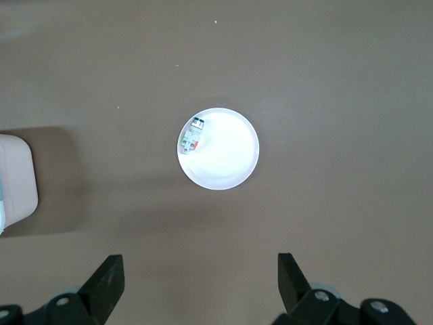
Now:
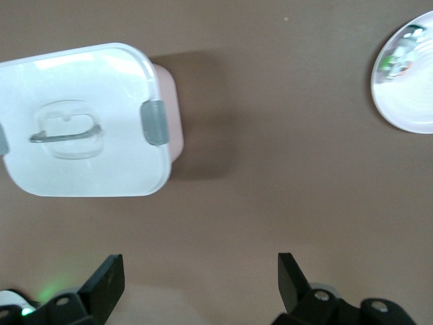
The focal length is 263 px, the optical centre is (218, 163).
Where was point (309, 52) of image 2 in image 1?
[136, 131]
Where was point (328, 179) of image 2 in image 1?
[160, 228]
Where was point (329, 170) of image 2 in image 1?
[160, 220]
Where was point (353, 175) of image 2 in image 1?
[178, 224]
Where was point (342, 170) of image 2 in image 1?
[169, 220]
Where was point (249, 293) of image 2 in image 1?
out of view
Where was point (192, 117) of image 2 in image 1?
[47, 179]
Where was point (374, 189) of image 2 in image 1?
[194, 234]
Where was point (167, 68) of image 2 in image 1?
[24, 139]
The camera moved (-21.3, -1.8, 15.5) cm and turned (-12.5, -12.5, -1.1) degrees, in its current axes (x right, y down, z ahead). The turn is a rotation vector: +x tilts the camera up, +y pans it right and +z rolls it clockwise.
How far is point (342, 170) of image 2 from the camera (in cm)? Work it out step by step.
In image 1: (169, 220)
Lens distortion: small
Corrected for the turn = (169, 220) rotated by (12.5, 12.5, 1.1) degrees = (227, 161)
Parallax in x = 227 - 342 = -115 px
Pixels from centre = 227 - 218 = 9 px
Depth = (focal length * move right - pixels from centre * move ahead) / parallax = (263 * (-21.3) - 9 * 15.5) / (-115) = (-5601.9 - 139.5) / (-115) = -5741.4 / (-115) = 49.9 cm
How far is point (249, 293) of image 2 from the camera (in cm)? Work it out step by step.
In image 1: out of view, so can't triangulate
Depth ≈ 62.8 cm
